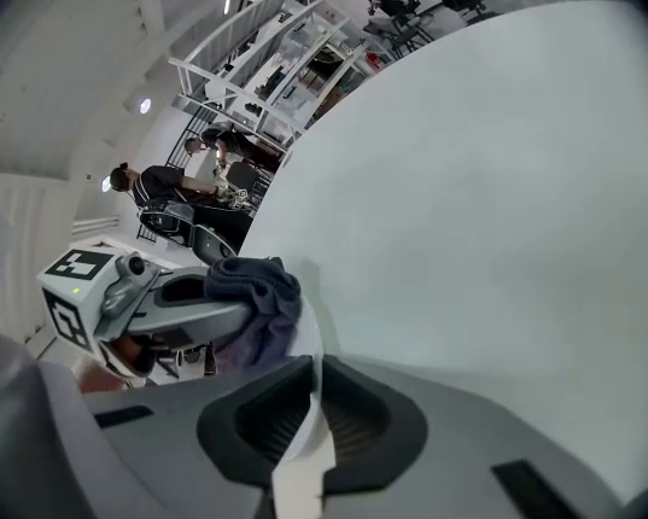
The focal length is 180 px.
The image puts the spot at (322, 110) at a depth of 1.70 m.
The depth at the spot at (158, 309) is 0.11 m.
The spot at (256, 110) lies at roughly 1.57 m from the camera.
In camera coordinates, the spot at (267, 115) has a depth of 1.56 m.
